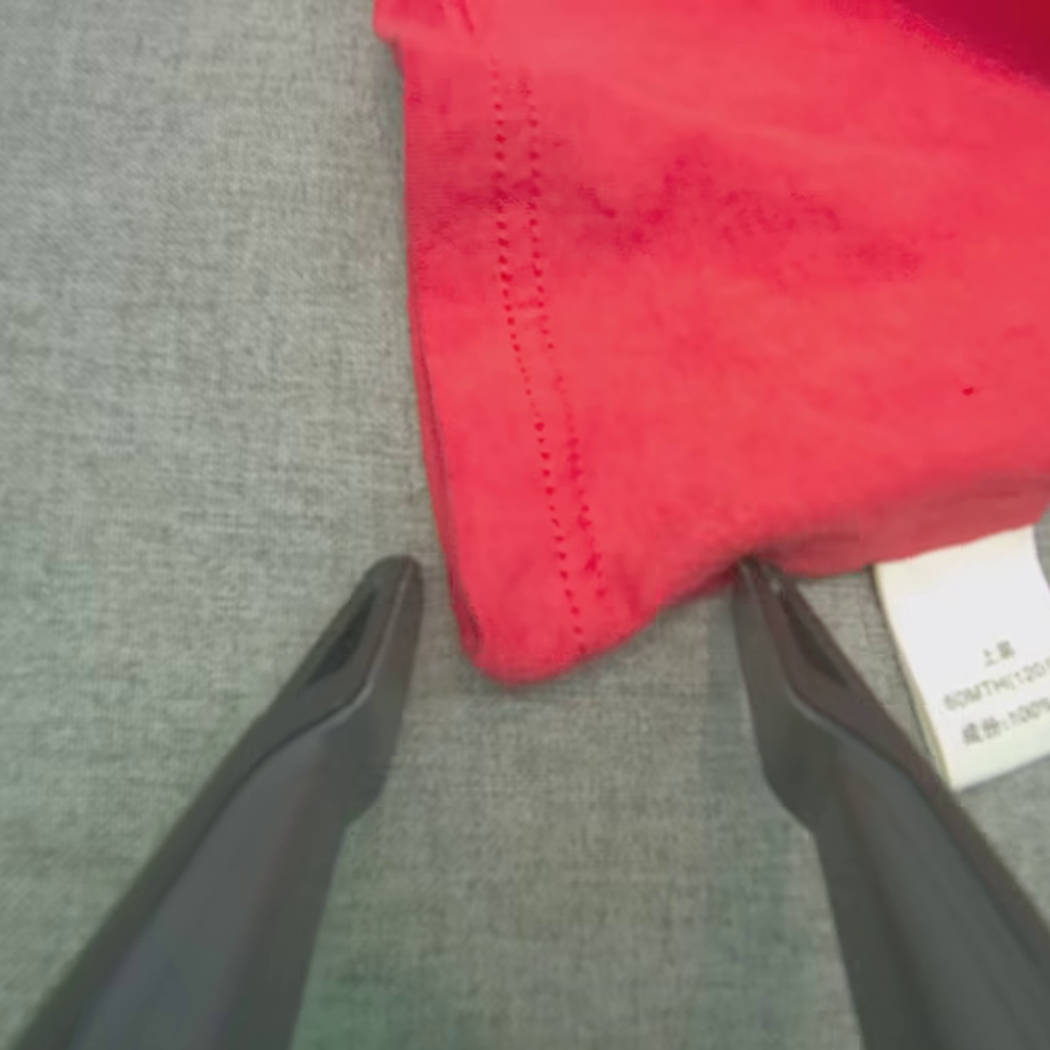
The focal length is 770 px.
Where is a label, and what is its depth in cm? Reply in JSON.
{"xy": [990, 661], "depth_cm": 10.6}
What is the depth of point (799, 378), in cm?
11.1
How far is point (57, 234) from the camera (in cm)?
10.6
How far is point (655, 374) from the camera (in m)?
0.11
